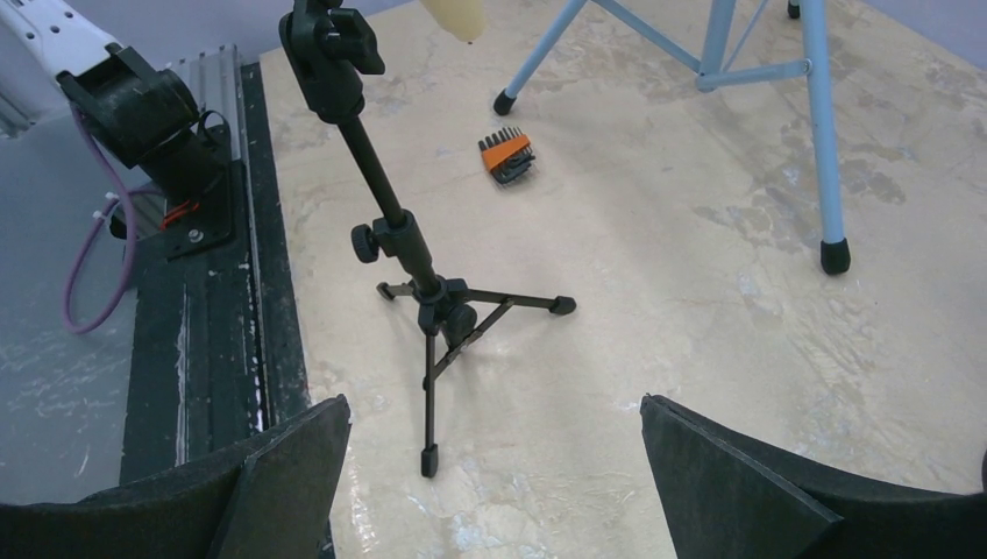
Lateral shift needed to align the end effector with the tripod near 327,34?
left 6.1 cm
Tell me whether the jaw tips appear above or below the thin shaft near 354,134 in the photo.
below
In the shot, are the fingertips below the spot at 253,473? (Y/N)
N
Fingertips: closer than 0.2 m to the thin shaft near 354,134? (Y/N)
Y
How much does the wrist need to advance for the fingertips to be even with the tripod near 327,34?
about 11.6 cm
